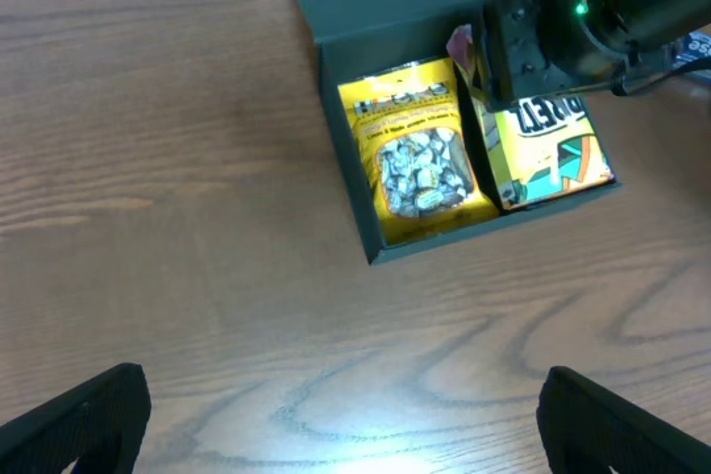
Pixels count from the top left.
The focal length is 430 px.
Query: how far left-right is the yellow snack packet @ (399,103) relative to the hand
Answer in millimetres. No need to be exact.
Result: right by 55
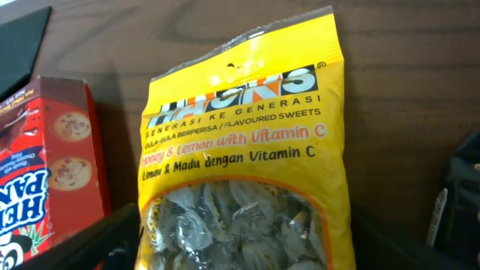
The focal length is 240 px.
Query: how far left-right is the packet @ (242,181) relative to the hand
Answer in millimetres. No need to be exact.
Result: right by 2
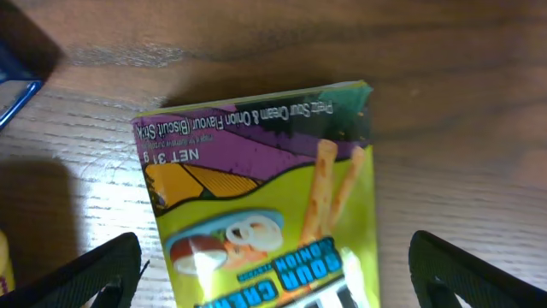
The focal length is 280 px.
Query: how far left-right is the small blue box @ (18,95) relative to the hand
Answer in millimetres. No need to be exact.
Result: left by 96
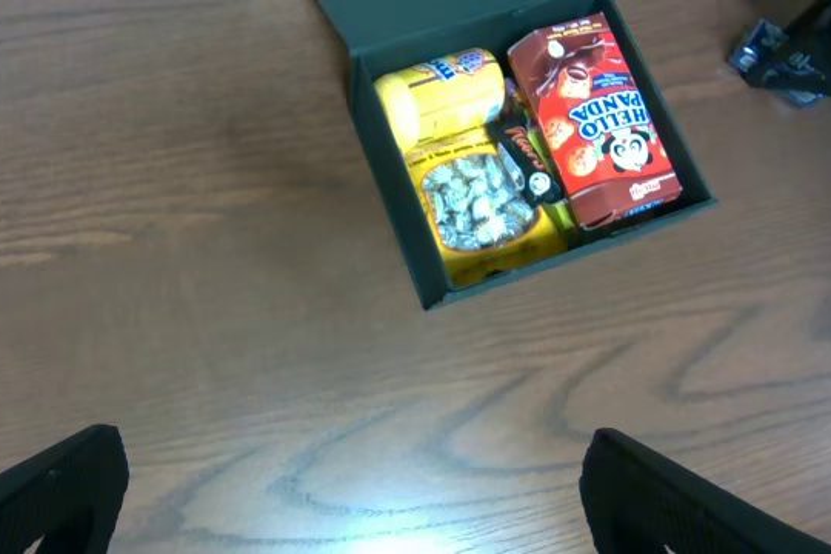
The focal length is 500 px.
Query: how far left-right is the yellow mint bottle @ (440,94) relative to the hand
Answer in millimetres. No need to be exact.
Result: right by 65
